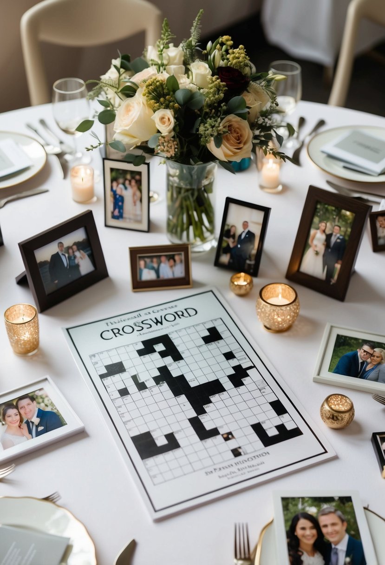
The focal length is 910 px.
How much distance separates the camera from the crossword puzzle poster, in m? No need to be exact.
Approx. 1.4m
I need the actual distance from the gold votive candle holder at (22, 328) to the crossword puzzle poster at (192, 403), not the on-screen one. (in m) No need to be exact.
Approx. 0.3m
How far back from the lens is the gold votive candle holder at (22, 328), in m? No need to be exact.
Approx. 1.4m
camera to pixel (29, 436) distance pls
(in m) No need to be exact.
Approx. 1.3m
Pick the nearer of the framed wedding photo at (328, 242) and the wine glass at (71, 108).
The framed wedding photo
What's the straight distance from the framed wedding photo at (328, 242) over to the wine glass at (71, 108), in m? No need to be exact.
Approx. 0.6m
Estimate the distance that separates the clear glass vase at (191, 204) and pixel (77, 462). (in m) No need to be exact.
Approx. 0.5m
